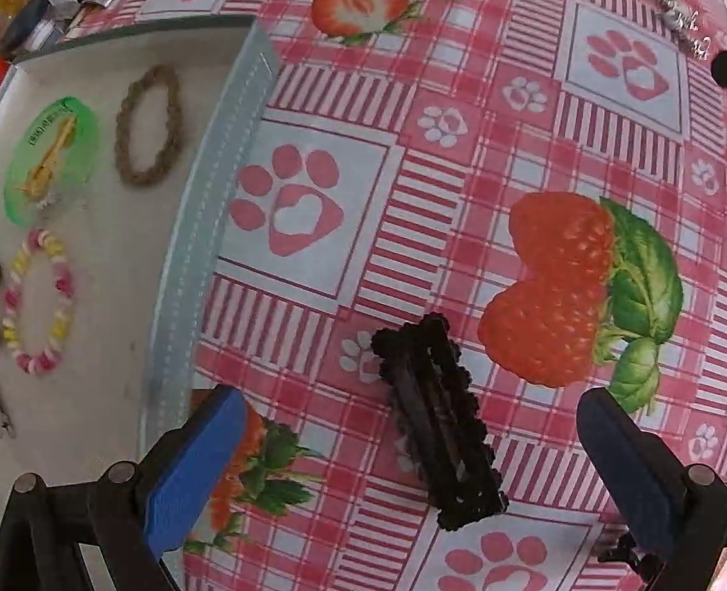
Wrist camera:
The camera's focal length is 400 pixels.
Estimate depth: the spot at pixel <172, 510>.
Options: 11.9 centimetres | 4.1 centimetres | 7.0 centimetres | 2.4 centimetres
7.0 centimetres
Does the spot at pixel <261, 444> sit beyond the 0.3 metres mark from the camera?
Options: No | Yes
No
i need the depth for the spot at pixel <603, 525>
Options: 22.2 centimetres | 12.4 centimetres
12.4 centimetres
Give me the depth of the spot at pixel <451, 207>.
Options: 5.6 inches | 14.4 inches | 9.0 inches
5.6 inches
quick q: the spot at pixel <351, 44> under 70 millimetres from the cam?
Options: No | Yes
No
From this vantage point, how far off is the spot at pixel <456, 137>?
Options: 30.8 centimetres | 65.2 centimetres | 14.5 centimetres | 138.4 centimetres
14.5 centimetres
